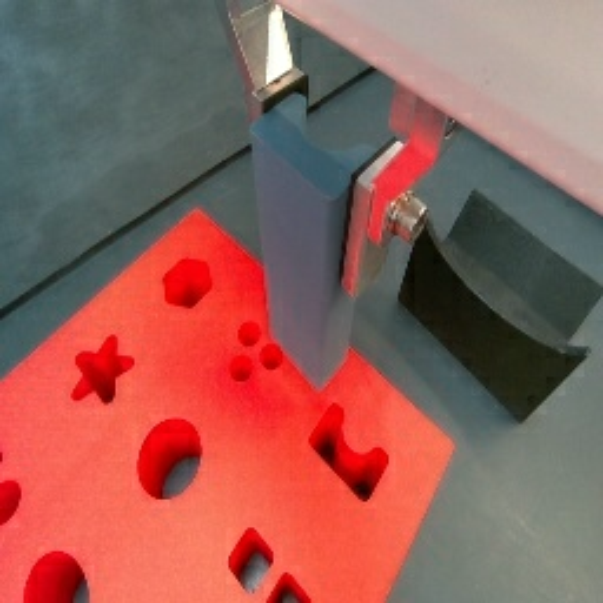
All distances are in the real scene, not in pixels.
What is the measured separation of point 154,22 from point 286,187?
1.030ft

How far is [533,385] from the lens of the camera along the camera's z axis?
25.2cm

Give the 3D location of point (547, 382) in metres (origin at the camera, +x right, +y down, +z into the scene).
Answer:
(0.168, 0.039, 0.243)

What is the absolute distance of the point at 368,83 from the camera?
483mm

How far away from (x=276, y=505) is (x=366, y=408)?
68 millimetres

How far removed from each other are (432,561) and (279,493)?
4.34 inches

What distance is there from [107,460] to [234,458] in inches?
2.81

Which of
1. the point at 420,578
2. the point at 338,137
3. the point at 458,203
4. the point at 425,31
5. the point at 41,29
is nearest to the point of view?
the point at 425,31

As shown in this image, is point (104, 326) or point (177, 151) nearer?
point (104, 326)

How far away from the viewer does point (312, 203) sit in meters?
0.115

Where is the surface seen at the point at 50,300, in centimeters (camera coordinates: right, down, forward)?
(-20.9, -0.3, 31.4)

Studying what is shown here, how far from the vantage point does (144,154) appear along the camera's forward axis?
0.352 meters

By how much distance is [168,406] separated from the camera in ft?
0.727

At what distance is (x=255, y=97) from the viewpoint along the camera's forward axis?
12.6cm

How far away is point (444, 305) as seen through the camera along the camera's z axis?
0.936 feet

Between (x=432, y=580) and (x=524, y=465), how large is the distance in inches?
3.76

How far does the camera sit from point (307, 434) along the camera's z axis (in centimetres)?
21.6

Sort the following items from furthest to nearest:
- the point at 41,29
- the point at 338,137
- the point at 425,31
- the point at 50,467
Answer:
the point at 338,137, the point at 41,29, the point at 50,467, the point at 425,31

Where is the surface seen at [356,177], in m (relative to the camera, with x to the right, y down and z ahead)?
(0.019, -0.028, 0.110)

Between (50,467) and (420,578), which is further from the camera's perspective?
(420,578)

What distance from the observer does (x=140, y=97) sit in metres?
0.346

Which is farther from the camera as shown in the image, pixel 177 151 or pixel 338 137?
pixel 338 137

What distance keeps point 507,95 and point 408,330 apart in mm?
259
